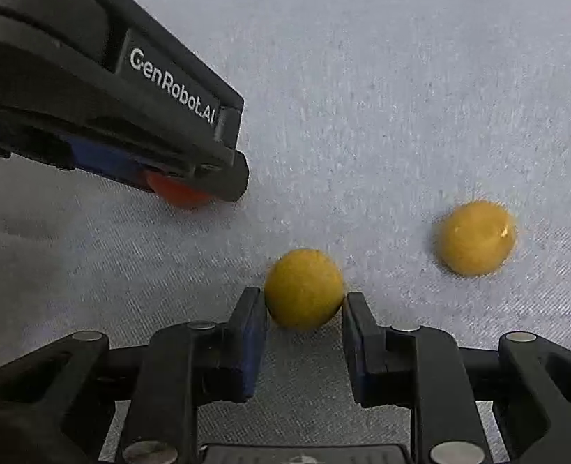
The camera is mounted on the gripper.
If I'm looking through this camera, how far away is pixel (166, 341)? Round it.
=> 4 inches
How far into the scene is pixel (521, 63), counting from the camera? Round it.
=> 9 inches
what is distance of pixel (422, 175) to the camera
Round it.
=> 8 inches
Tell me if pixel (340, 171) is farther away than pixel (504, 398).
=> yes
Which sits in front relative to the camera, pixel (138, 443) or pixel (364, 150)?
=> pixel (138, 443)
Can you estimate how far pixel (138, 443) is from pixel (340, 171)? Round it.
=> 7 inches
